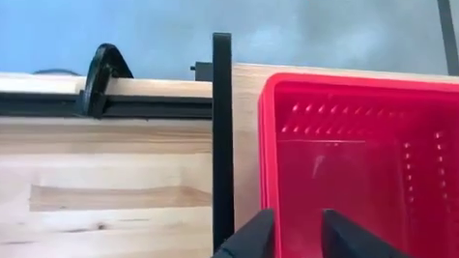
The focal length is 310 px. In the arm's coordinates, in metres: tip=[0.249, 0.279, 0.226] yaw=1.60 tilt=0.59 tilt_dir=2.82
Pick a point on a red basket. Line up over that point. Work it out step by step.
Red basket: pixel (374, 143)
Going straight down, the gripper lands at: (236, 230)
Error right in the picture ≈ 0.079 m
Error up in the picture ≈ 0.058 m
Picture right, in the arm's axes = (cos(yaw), sin(yaw)) = (cos(1.60), sin(1.60)) = (-0.029, 1.000)
Picture up, in the arm's axes = (-sin(yaw), cos(yaw)) = (-1.000, -0.029)
Move = error right × picture right + error up × picture up = 0.079 × (-0.029, 1.000) + 0.058 × (-1.000, -0.029) = (-0.060, 0.077) m
Target = tip + move = (0.249, 0.279) + (-0.060, 0.077) = (0.189, 0.356) m
Length of the move = √((-0.060)² + 0.077²) = 0.098 m
Lined up before the move (within 0.02 m)? 0.098 ≥ 0.02, so no
